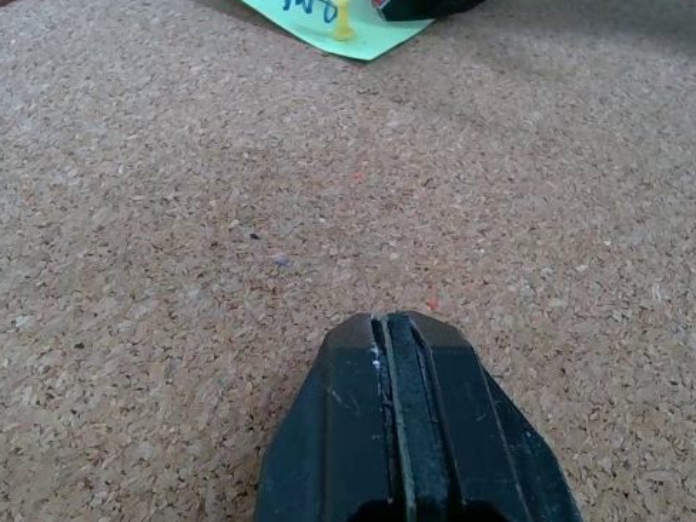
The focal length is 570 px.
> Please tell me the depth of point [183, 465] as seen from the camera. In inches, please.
It's roughly 3.4 in from the lens.
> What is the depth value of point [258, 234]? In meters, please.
Roughly 0.124 m from the viewpoint.
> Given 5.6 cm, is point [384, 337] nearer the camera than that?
No
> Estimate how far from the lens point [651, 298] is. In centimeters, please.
Depth: 12.2 cm.
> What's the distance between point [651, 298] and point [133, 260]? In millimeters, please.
The distance is about 111 mm.
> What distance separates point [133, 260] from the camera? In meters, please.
The camera is 0.116 m from point [133, 260].
